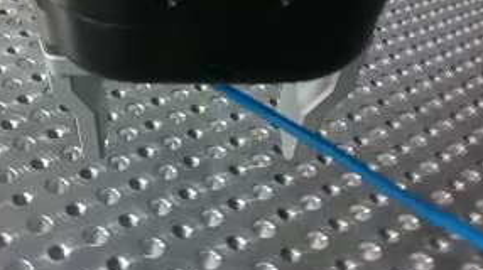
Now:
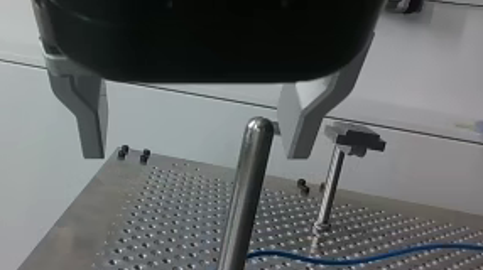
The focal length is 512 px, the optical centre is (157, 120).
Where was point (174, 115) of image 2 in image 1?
out of view
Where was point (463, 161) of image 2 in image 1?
out of view
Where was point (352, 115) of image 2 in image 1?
out of view
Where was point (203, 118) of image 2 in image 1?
out of view
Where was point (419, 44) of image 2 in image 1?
out of view
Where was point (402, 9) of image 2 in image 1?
out of view
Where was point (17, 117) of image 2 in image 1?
out of view
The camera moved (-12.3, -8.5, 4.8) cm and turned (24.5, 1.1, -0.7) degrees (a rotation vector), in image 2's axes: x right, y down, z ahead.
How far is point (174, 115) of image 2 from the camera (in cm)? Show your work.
In image 1: out of view, so can't triangulate
Estimated depth ≈ 116.0 cm
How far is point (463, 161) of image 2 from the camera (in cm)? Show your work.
In image 1: out of view, so can't triangulate
Estimated depth ≈ 109.9 cm
